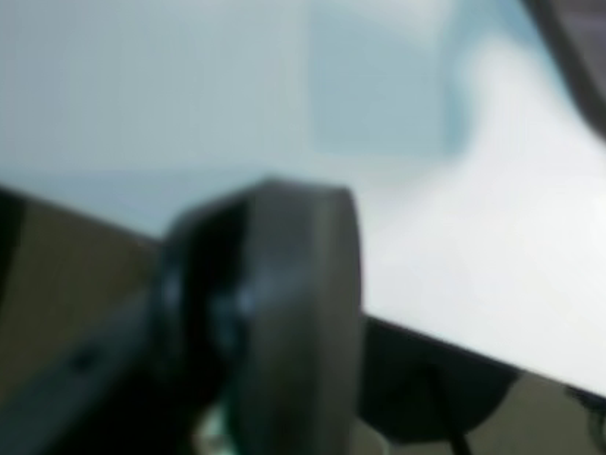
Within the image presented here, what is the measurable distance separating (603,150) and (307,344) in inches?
3.46

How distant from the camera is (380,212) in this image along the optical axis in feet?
0.497

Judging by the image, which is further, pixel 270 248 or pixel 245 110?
pixel 245 110

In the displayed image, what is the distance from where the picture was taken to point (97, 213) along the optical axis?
151 mm

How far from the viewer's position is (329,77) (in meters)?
0.144

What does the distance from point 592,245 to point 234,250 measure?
93mm

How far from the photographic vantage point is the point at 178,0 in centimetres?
14.1

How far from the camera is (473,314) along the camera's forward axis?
158 millimetres

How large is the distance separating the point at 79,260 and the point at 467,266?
2.504 feet

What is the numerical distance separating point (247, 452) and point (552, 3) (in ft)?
0.317

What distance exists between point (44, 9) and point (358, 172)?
0.053 metres

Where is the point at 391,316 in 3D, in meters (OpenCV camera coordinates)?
(0.017, 0.017, 0.157)

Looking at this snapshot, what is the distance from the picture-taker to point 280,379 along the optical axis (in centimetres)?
8.5

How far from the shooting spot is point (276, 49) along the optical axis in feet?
0.469

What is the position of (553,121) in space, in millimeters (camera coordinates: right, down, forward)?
(46, -20, 147)

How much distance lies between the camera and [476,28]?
0.466 feet

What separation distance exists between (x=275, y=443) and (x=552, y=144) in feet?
0.291

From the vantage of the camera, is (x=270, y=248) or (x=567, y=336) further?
(x=567, y=336)

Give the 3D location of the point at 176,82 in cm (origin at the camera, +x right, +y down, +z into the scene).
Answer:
(-1.9, -2.3, 14.4)

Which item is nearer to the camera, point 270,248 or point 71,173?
point 270,248

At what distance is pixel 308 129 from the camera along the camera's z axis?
0.482ft
